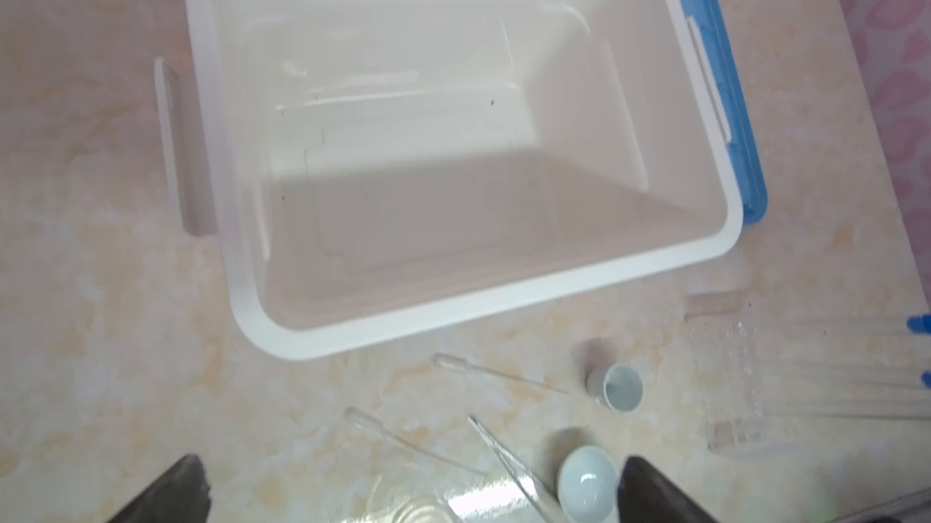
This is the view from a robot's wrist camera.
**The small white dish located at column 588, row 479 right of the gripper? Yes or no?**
yes

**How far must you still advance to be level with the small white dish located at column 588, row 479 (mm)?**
That'd be 196 millimeters.

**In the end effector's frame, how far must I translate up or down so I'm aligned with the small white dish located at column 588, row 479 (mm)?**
It's 278 millimeters down.

